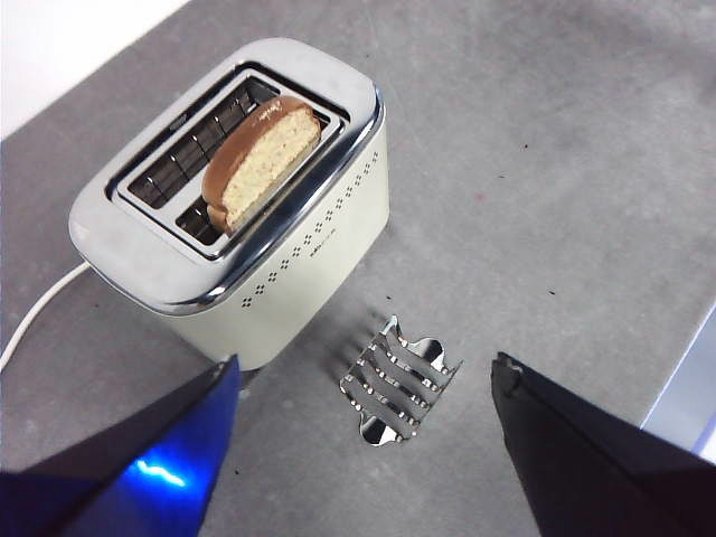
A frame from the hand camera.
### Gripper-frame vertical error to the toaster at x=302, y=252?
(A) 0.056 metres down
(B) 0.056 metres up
A

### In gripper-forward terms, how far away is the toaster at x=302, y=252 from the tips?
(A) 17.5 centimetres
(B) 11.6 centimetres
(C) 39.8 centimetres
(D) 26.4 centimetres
D

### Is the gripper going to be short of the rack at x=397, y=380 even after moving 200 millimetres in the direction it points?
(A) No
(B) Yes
B

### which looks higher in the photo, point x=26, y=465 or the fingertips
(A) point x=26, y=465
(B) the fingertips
B

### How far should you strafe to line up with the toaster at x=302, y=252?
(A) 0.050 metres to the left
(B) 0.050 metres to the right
A

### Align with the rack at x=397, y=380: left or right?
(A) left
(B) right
B

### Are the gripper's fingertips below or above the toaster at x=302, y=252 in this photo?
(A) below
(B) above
A

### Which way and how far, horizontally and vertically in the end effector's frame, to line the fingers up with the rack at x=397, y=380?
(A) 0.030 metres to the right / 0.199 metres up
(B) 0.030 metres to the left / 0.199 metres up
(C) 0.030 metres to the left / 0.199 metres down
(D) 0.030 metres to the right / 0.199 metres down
D

